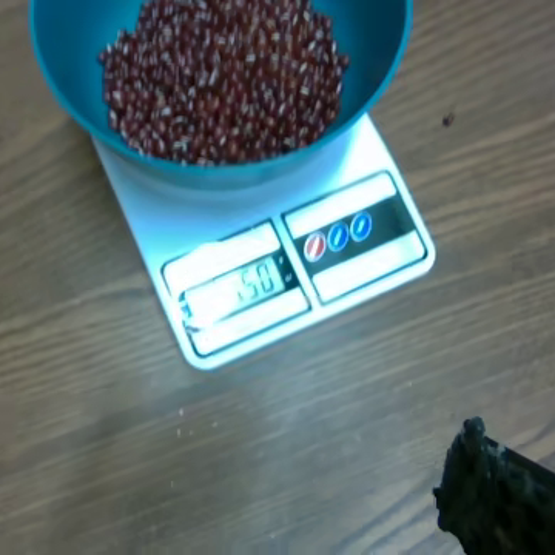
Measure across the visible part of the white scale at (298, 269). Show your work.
True size ≈ 15.2 cm
Edges: (144, 261), (392, 158)
Size in pixels = √((392 - 144)² + (261 - 158)²) = 269 px
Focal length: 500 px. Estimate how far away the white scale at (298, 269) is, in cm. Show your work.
Depth = focal length · true size / size in pixels = 500 · 15.2 / 269 = 28.3 cm
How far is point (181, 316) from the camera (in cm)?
27.4
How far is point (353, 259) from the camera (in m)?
0.28
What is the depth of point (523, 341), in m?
0.28
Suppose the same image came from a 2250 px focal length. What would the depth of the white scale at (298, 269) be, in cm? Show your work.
Depth = focal length · true size / size in pixels = 2250 · 15.2 / 269 = 127.1 cm
